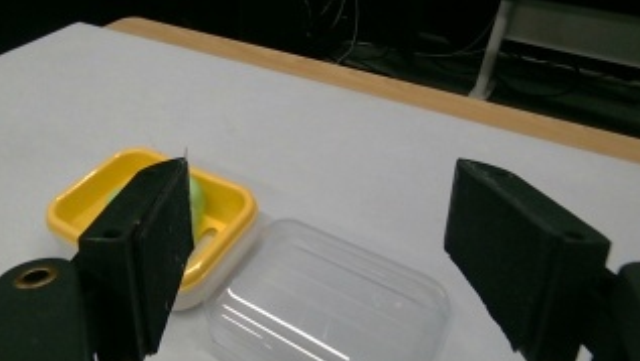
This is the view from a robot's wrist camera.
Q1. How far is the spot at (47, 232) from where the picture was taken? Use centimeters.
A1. 31.2 centimetres

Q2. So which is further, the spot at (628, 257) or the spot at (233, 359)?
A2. The spot at (628, 257)

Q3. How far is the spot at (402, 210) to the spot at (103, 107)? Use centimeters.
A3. 32.2 centimetres

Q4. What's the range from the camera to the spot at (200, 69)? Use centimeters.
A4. 50.6 centimetres

